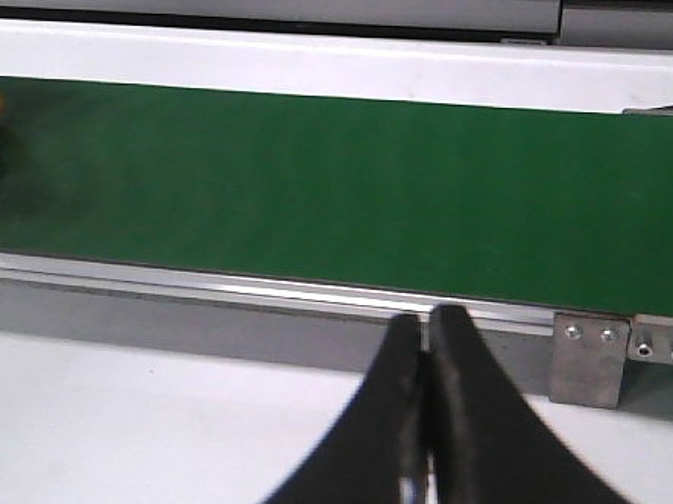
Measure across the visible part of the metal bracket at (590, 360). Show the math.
Real size: about 3.3 cm
Endpoints: (552, 357), (624, 363)
Apparent size = sqrt((624 - 552)^2 + (363 - 357)^2) = 72 px
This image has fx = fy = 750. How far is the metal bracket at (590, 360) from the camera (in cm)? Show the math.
Depth = focal length * real size / apparent size = 750 * 3.3 / 72 = 34.4 cm
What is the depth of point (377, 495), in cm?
6.7
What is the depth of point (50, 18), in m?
0.714
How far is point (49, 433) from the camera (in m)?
0.388
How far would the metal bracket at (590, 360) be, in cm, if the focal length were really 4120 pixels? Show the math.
Depth = focal length * real size / apparent size = 4120 * 3.3 / 72 = 188.8 cm
